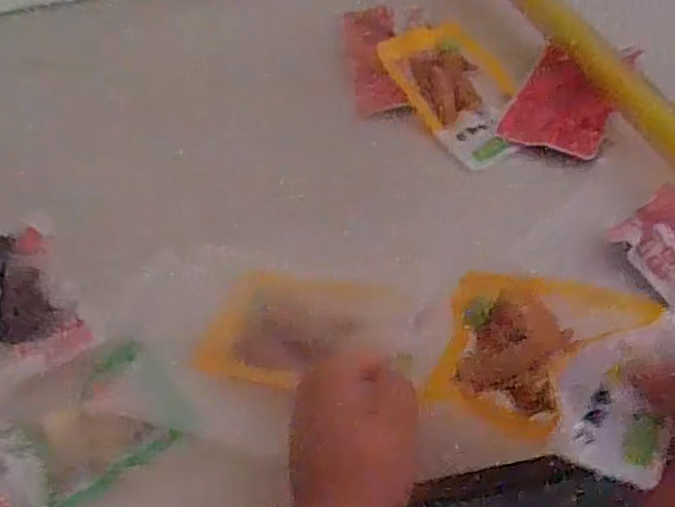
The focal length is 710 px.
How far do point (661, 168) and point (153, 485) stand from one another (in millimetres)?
371

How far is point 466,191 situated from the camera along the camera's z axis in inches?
19.02

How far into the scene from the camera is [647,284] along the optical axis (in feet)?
1.347

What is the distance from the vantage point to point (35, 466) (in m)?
0.393

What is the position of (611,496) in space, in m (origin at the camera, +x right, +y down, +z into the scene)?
(0.115, 0.102, 0.278)

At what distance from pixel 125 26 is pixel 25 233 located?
0.869 feet

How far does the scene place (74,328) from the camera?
44.6 centimetres

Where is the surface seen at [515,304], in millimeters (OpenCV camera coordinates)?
(89, 25, 345)

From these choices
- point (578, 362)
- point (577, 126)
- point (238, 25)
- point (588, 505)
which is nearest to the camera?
point (588, 505)

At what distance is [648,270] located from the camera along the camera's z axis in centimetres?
41.4

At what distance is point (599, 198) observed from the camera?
1.494 feet

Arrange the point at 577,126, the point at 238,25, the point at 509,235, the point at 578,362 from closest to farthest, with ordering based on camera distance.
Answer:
the point at 578,362 < the point at 509,235 < the point at 577,126 < the point at 238,25

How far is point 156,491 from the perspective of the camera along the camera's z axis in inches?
15.45

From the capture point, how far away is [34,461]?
395 mm

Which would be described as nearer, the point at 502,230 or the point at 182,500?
the point at 182,500

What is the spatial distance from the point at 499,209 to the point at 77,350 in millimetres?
275

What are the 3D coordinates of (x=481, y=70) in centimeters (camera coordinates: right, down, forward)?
(11.0, -13.6, 54.8)

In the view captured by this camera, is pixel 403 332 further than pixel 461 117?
No

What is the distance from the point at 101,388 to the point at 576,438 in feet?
0.889

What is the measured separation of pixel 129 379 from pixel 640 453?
0.287 m

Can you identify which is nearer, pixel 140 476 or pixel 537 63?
pixel 140 476

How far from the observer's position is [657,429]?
11.19 inches

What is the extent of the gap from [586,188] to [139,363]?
30.4cm
